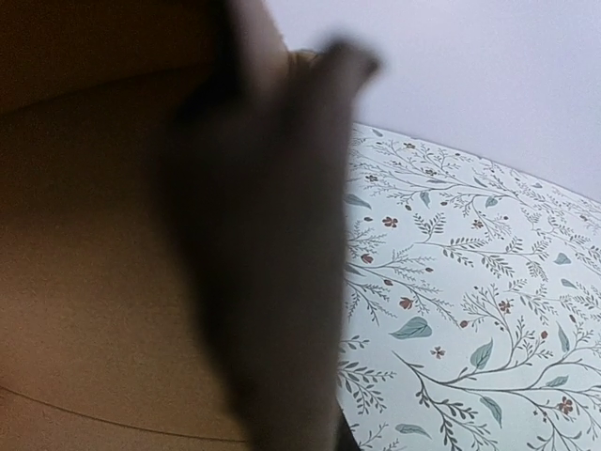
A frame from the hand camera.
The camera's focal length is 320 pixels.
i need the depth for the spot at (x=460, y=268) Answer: Its depth is about 27.5 centimeters.
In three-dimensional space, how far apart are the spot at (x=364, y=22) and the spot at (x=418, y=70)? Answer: About 10.9 centimeters apart.
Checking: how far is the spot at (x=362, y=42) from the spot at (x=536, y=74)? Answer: Approximately 27.0 centimeters.
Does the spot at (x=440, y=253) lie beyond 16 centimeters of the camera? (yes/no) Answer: yes
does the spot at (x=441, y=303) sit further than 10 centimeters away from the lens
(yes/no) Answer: yes
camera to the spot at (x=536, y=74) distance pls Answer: 34.0 centimeters from the camera.
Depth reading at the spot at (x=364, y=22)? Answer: Roughly 40.9 centimeters from the viewpoint.
